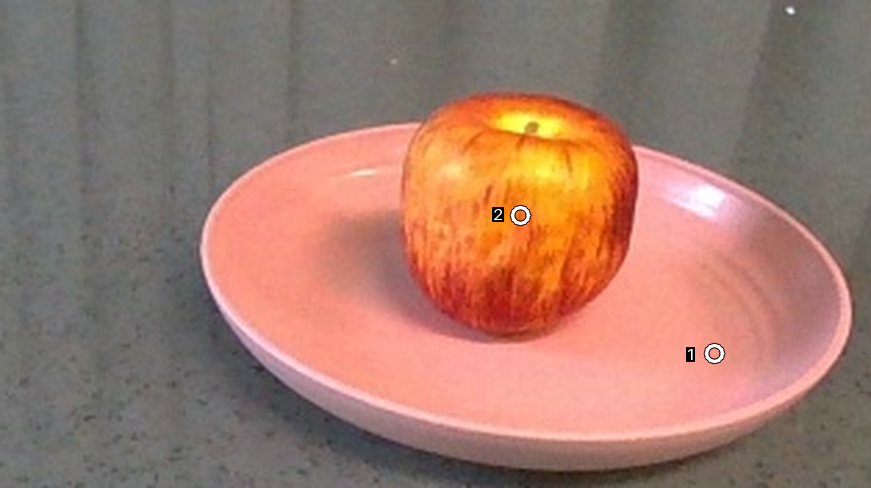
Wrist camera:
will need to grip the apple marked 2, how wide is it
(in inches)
2.6 in
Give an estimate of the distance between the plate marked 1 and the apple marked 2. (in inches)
3.2 in
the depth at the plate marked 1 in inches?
13.0 in
